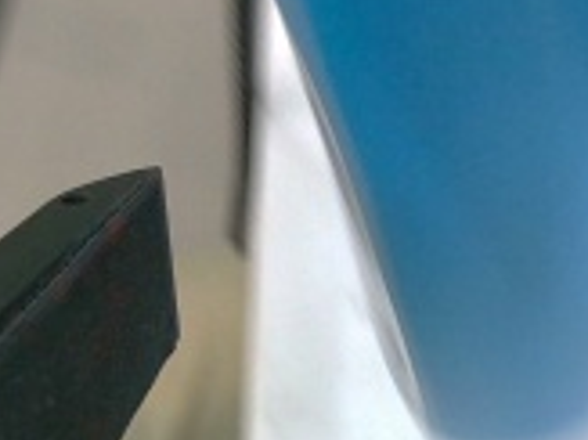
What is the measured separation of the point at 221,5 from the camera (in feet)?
4.754

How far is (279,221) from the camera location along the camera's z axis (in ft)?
1.037

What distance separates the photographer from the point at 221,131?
50.77 inches

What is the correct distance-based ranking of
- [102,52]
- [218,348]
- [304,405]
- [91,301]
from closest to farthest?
[91,301] < [304,405] < [218,348] < [102,52]

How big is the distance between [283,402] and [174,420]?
17.2cm

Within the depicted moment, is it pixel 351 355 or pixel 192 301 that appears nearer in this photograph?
pixel 351 355

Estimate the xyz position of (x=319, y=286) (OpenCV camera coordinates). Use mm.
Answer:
(11, 24, 297)

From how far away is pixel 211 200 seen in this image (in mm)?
1224

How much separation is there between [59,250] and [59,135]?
136.9cm

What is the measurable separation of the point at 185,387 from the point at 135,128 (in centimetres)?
96.3

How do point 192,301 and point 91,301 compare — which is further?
point 192,301

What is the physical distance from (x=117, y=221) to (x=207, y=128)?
4.029 ft

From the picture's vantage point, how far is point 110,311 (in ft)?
0.287

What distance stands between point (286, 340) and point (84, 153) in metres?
1.125

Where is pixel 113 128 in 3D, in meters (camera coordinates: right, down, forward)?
(-0.290, -0.155, 1.363)

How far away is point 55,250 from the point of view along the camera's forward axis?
8.2 centimetres

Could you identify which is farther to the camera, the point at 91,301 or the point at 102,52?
the point at 102,52

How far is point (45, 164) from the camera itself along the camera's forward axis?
1.367m

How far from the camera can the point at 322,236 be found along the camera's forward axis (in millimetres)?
307

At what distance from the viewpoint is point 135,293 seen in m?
0.093

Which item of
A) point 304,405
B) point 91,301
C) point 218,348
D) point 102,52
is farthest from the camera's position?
point 102,52

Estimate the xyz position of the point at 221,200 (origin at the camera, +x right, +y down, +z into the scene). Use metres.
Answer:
(-0.102, -0.032, 1.217)

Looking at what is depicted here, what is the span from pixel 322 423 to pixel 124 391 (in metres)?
0.188
